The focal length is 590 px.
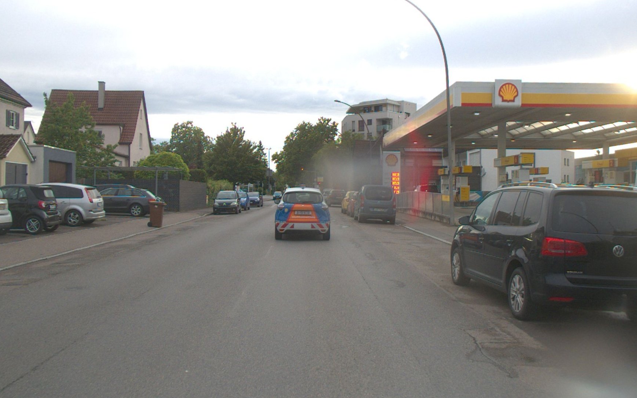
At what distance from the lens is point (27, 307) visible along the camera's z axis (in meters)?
8.21

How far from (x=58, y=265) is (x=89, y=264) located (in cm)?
80

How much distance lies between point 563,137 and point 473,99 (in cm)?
2048

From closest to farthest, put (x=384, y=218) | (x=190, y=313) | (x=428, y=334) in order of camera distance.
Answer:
(x=428, y=334) → (x=190, y=313) → (x=384, y=218)

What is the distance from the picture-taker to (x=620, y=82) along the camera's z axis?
89.7 feet

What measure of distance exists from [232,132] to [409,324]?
67866 mm

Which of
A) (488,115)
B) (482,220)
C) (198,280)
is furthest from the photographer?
(488,115)

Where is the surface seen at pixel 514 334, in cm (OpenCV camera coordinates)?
(213, 141, 655)

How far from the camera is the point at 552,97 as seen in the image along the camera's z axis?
27132 millimetres

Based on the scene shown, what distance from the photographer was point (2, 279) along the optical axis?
431 inches

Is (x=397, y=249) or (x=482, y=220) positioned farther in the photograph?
(x=397, y=249)

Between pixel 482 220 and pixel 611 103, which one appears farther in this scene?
pixel 611 103

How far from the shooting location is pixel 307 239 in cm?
1825

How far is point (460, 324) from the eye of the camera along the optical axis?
699cm

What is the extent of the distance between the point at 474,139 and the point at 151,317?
40.7 metres

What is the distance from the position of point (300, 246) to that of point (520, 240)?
9937mm

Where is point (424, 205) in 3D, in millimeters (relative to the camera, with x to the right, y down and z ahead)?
(5997, 341, 33555)

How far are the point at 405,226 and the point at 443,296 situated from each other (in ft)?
57.9

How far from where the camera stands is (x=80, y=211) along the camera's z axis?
2277cm

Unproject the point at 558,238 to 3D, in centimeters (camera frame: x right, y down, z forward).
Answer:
(272, 43, 679)

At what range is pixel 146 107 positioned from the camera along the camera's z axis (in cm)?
5982

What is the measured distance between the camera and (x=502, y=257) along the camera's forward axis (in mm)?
8094

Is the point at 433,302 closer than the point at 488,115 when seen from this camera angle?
Yes
